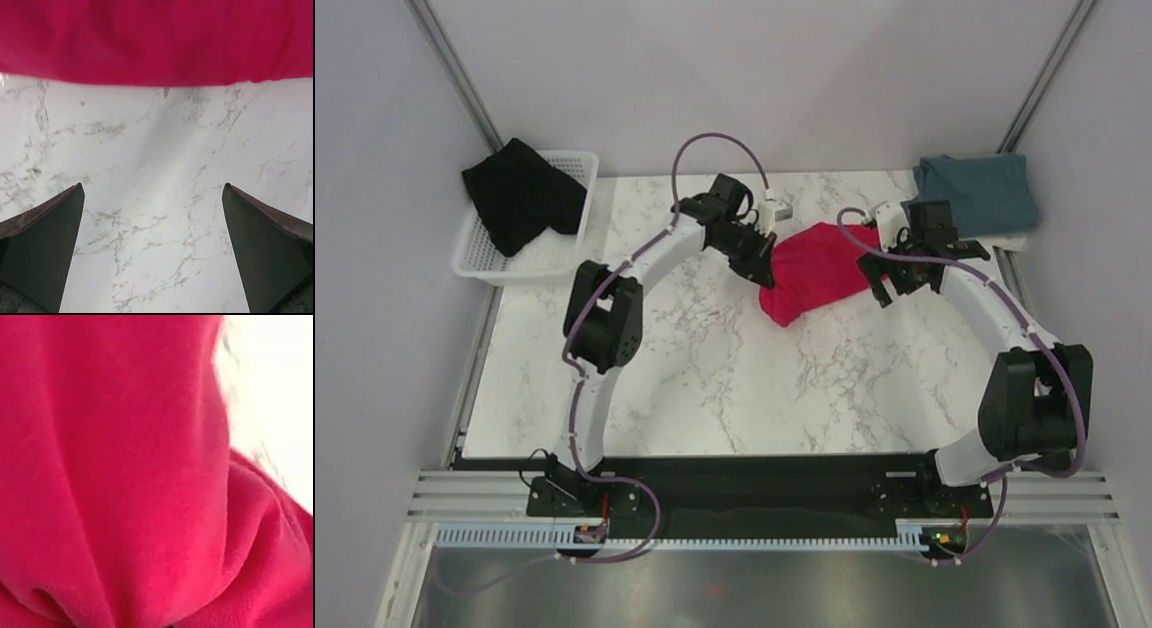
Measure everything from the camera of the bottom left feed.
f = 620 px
**What is the distance between the camera and the red t-shirt seen at (x=0, y=415)? Roughly is fine.**
about 13 cm

**Pixel (x=76, y=547) or pixel (x=259, y=375), farther from camera?**
pixel (x=259, y=375)

**Give the depth of pixel (x=127, y=557) relative to the camera. Roughly is fine.**
about 12 cm

**I'd like the distance from the camera to pixel (x=100, y=374). Roughly is fine.**
about 14 cm

**pixel (x=113, y=445) further than 7 cm from cam
True or false?**
true

**Give the depth of pixel (x=149, y=503) relative to the camera. Roughly is fine.**
about 13 cm

**Please give distance of pixel (x=76, y=547) from the red t-shirt seen at (x=0, y=415). Roughly is fine.**
about 3 cm

